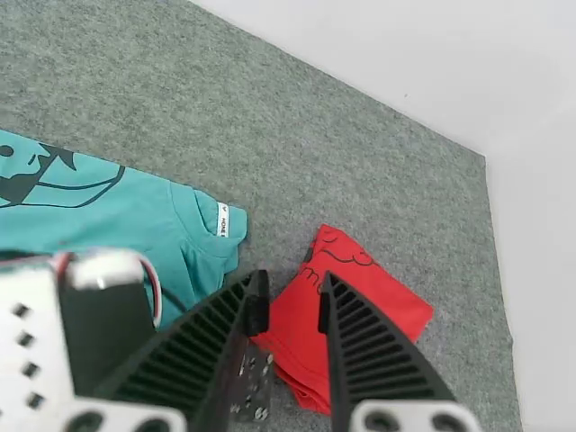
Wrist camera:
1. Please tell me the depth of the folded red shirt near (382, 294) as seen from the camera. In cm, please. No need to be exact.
42
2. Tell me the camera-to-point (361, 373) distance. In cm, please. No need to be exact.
9
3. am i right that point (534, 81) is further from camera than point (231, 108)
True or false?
True
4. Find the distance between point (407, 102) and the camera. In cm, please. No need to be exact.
60
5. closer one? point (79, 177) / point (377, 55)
point (79, 177)
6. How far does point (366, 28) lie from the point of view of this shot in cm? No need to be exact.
51
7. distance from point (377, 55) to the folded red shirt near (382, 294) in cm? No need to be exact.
32
